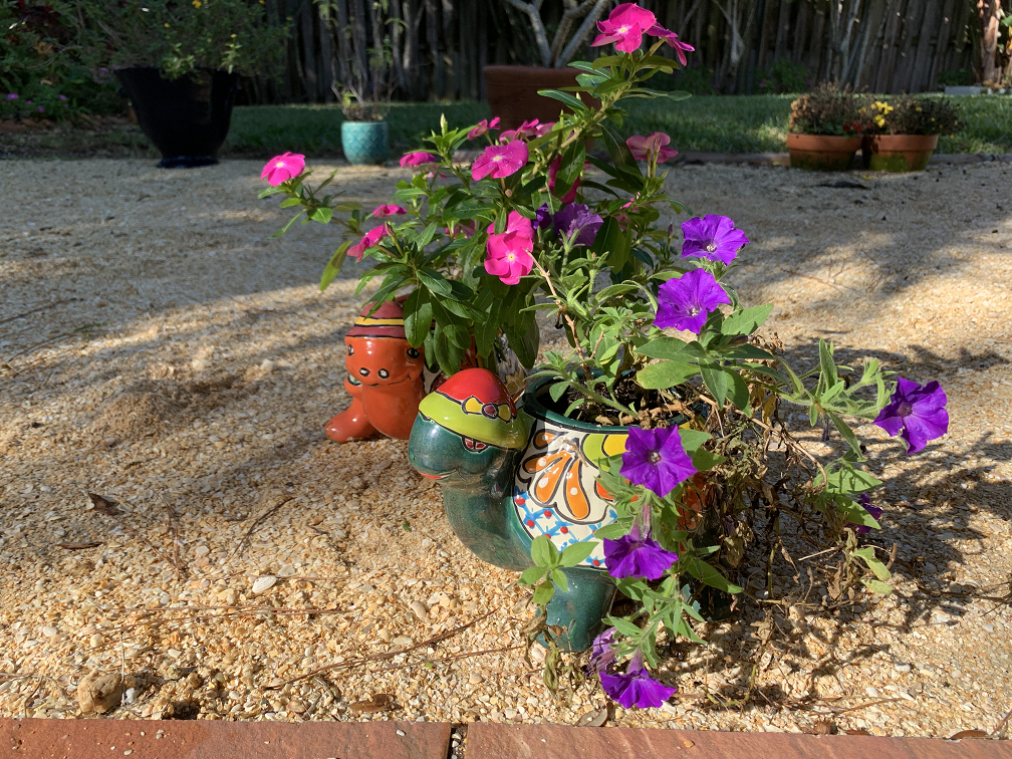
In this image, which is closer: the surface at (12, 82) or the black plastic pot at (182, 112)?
the black plastic pot at (182, 112)
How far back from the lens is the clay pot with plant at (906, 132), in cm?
262.2 cm
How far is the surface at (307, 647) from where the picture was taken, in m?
1.170 m
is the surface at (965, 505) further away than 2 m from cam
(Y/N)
N
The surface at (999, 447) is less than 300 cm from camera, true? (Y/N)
Y
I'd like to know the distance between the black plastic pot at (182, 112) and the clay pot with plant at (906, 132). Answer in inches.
64.9 in
